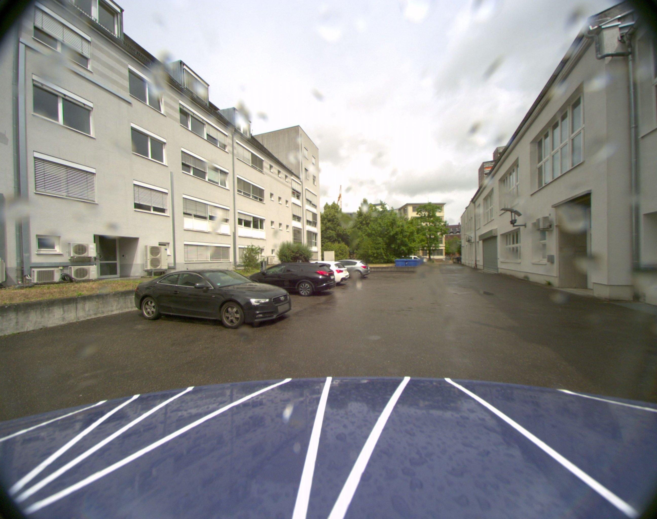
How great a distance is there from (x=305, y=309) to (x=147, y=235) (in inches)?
433

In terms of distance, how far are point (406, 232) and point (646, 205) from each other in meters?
24.6

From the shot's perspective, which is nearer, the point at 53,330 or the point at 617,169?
the point at 53,330

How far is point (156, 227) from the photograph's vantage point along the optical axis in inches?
527

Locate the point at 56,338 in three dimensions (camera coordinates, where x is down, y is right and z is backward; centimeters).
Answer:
(176, -629, -531)

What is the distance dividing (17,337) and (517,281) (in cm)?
1971

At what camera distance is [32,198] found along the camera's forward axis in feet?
29.3

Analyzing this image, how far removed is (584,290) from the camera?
30.6 feet

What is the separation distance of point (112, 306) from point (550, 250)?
55.2 feet

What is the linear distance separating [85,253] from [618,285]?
1948cm

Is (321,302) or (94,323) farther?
(321,302)

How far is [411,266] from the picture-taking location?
21.3m

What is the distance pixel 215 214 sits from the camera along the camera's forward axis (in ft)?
57.8

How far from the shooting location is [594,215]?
7483 millimetres

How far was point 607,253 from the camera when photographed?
6.91m

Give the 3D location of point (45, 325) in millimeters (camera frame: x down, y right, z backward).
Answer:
(1527, -6856, -5570)

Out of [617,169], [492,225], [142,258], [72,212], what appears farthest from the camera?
[492,225]

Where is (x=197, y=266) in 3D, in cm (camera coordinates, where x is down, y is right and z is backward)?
(30, -915, -1590)

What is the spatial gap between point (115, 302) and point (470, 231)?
37951 millimetres

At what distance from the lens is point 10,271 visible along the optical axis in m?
8.43

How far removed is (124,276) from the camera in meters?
12.8

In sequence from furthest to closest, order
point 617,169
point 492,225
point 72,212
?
1. point 492,225
2. point 72,212
3. point 617,169

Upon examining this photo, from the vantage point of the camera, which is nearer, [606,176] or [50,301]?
[50,301]
